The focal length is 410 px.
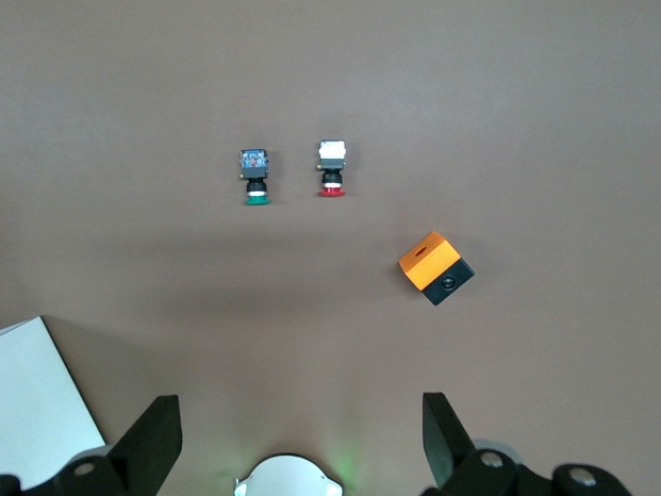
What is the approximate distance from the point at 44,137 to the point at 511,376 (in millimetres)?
821

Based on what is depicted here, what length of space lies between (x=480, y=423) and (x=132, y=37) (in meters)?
0.809

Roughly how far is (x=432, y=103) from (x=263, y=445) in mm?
626

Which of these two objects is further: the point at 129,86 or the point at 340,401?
the point at 340,401

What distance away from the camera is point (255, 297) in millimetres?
657

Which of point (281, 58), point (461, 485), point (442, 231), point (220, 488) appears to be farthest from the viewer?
point (220, 488)

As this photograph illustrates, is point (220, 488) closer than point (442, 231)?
No

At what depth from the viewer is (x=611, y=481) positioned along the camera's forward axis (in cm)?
9.4

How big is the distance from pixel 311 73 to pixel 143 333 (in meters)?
0.488

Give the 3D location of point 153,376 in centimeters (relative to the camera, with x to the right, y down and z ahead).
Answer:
(-29.9, 21.7, 69.1)

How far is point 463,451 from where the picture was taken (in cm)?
11.4

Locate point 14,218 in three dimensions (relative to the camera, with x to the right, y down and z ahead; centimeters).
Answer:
(-49.4, -4.6, 63.6)

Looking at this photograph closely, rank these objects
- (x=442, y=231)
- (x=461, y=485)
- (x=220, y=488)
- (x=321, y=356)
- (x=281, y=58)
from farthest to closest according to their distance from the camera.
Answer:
(x=220, y=488) → (x=321, y=356) → (x=442, y=231) → (x=281, y=58) → (x=461, y=485)

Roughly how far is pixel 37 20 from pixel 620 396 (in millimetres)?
1063

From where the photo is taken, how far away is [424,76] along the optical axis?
0.578m

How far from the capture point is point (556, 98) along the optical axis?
0.580m

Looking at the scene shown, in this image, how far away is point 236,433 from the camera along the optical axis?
71.3cm

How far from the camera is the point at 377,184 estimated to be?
0.613 metres

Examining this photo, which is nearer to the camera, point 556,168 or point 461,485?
point 461,485

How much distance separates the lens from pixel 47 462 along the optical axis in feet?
1.947

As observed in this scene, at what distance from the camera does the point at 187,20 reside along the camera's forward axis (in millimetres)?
570

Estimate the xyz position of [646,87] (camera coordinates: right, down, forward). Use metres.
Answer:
(0.442, -0.224, 0.573)

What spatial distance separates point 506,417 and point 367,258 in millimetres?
368
